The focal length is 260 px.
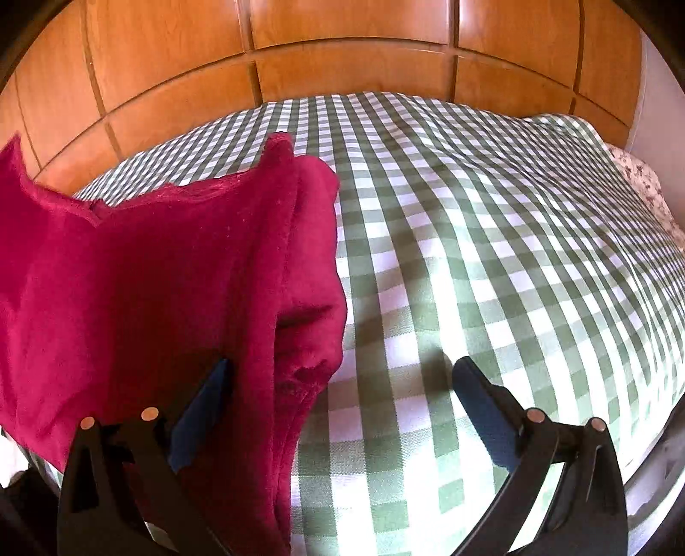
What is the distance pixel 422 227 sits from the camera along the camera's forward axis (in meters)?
0.156

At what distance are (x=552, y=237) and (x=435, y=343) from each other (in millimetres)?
141

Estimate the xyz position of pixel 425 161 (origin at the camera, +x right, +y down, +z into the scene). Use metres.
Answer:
(0.079, -0.117, 0.220)

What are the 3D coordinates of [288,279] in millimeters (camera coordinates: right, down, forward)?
(-23, -3, 116)

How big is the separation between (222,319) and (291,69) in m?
0.478

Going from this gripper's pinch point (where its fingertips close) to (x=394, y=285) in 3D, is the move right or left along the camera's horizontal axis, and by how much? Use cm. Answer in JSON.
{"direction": "right", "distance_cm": 2.6}

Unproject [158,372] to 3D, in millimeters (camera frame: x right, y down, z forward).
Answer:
(-86, 41, 97)

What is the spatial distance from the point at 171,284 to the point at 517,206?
248 mm

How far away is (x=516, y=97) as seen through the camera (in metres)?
0.378

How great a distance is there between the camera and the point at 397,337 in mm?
118

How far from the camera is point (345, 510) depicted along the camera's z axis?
7.4 centimetres

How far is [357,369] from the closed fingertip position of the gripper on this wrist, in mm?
20

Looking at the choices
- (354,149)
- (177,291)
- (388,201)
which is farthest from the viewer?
(354,149)

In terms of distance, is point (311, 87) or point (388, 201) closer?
point (388, 201)

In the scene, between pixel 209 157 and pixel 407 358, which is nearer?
pixel 407 358

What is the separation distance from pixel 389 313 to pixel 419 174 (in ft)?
0.455

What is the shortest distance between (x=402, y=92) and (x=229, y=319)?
0.517m

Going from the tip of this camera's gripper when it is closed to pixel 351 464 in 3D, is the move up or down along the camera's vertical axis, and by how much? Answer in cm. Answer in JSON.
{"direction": "down", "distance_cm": 3.4}

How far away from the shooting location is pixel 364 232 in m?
0.163

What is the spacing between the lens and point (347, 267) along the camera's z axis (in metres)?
0.146

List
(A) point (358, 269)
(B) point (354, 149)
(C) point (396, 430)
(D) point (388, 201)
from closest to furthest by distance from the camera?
(C) point (396, 430)
(A) point (358, 269)
(D) point (388, 201)
(B) point (354, 149)

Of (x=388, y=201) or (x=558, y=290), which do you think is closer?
(x=558, y=290)

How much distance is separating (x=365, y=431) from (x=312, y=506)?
0.039 metres

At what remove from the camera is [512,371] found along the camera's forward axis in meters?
0.102

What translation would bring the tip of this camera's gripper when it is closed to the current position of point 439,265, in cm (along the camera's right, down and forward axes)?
(5.3, -4.7, 0.8)

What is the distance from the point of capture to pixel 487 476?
0.250 feet

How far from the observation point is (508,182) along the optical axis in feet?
0.664
